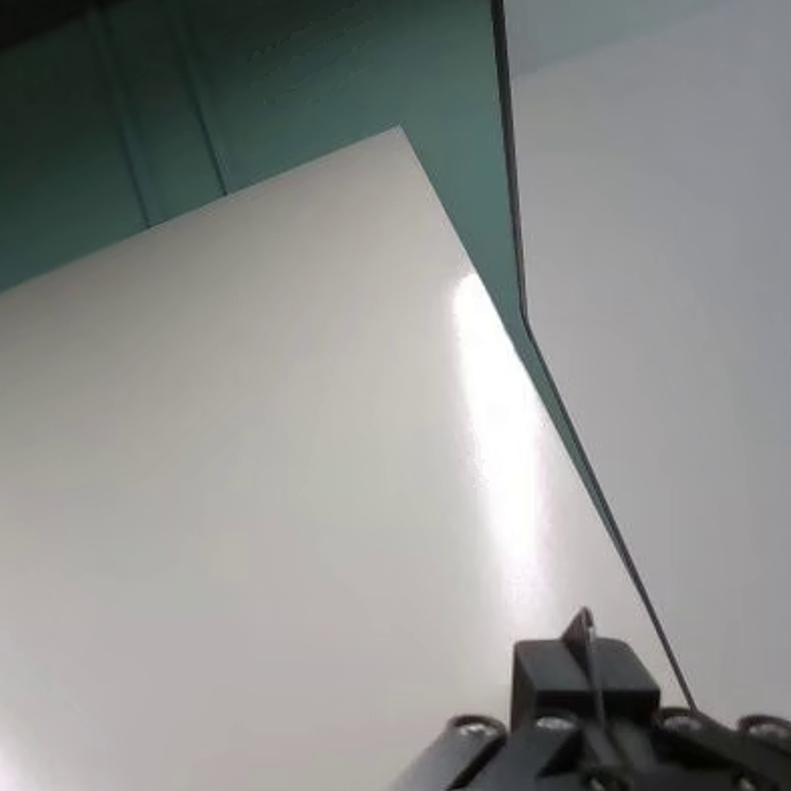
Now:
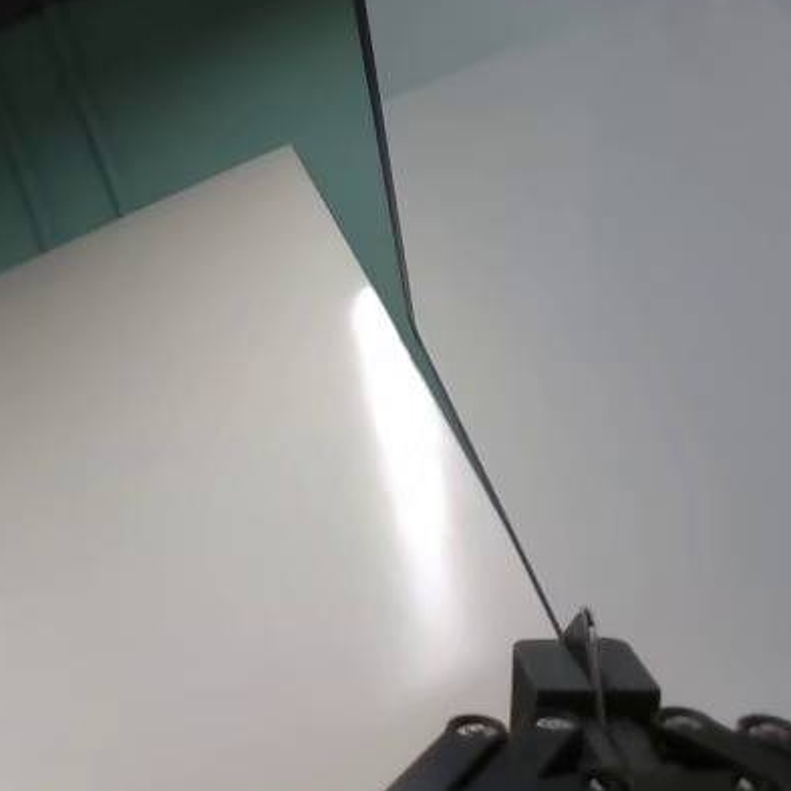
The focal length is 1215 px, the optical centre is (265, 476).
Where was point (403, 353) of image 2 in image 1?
[506, 343]
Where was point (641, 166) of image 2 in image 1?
[779, 164]
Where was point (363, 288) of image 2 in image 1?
[467, 275]
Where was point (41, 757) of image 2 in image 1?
[126, 728]
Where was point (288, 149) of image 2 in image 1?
[398, 131]
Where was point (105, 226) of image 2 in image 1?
[211, 204]
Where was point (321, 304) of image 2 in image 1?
[424, 290]
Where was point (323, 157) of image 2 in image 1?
[433, 141]
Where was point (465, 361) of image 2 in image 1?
[577, 356]
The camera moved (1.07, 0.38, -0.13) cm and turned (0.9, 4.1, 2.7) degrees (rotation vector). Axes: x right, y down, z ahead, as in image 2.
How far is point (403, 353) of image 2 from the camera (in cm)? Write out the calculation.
Match in image 1: (506, 343)
Lens distortion: small
With the camera's turn undone = (506, 343) rotated by (-0.9, -4.1, -2.7) degrees = (410, 355)
Parallax in x = 410 - 403 = 7 px, too small to triangulate
Depth ≈ 176.7 cm
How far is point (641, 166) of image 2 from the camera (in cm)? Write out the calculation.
Match in image 1: (779, 164)
Lens distortion: small
With the camera's turn undone = (779, 164) rotated by (-0.9, -4.1, -2.7) degrees = (663, 171)
Parallax in x = 663 - 641 = 22 px
Pixels from centre = 663 - 265 = 398 px
Depth = (focal length · move right - pixels from centre · move ahead) / parallax = (1215 · 1.07 - 398 · (-0.13)) / 22 = (1300.05 - (-51.74)) / 22 = 1351.79 / 22 = 61.4 cm
